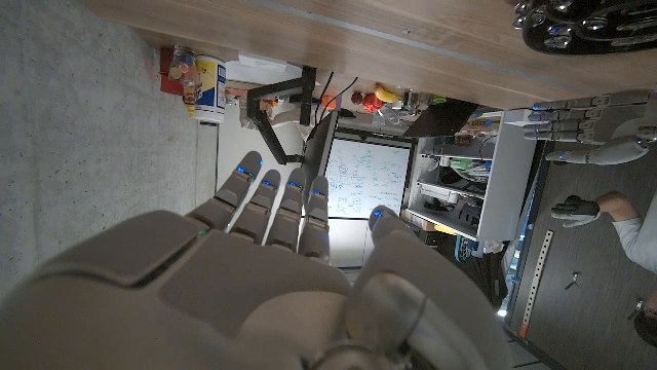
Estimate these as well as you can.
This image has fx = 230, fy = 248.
What is the distance between the camera and the spot at x=508, y=154?
Answer: 1.8 m
What's the range from the camera to the spot at x=505, y=137?
Answer: 1.8 m
The spot at x=546, y=33 vs the spot at x=302, y=29, which is nearer the lens?
Answer: The spot at x=546, y=33
Which has more distance from the camera: the spot at x=469, y=76 or the spot at x=566, y=272?
Answer: The spot at x=566, y=272
What's the 3D distance the spot at x=508, y=154 to the spot at x=302, y=29?
Answer: 2.0 m
Estimate the camera's range to the spot at x=523, y=290.
Answer: 2.0 m
Taking depth into account, what's the distance between the spot at x=546, y=33 and the spot at x=566, y=272?
Answer: 2.2 m
